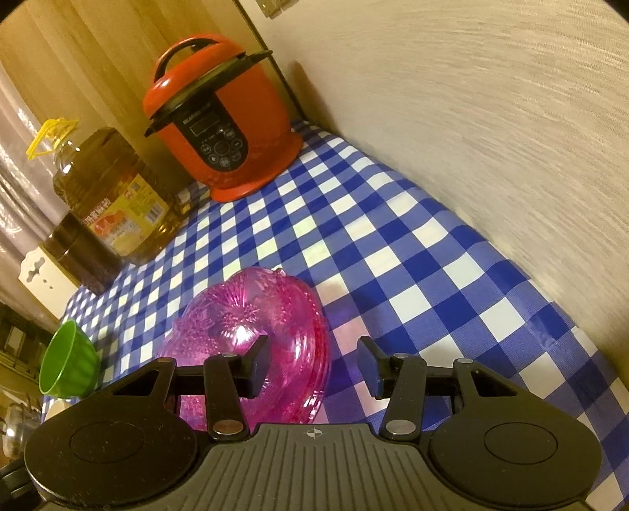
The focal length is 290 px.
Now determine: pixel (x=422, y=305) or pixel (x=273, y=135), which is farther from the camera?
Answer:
Pixel (x=273, y=135).
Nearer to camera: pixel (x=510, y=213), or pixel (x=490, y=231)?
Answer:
Pixel (x=510, y=213).
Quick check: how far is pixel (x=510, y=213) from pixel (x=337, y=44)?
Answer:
25.3 centimeters.
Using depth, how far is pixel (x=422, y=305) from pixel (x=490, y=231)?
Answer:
9.3 centimeters.
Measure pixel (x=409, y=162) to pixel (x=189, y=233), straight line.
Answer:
38.6 centimeters.
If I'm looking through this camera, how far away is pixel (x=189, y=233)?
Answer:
49.7 centimeters.
